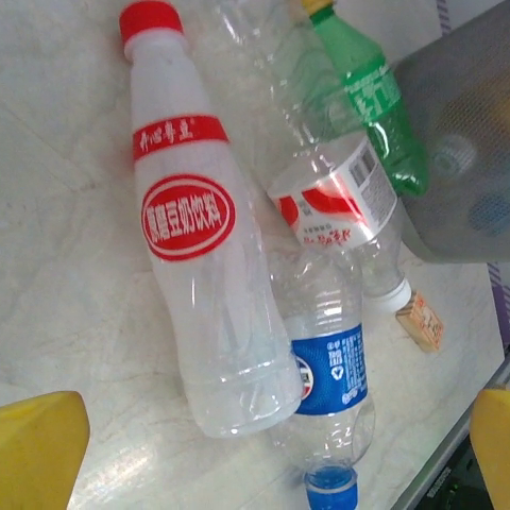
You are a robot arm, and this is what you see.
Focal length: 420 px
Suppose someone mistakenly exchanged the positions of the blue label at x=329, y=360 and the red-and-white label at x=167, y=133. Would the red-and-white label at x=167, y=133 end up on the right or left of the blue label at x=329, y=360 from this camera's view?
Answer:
Right
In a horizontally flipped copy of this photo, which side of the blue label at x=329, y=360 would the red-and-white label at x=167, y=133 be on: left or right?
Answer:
Right
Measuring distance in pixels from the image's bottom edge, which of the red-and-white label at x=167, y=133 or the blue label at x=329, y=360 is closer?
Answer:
The blue label
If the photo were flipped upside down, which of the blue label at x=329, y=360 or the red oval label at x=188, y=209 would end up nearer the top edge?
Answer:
The blue label
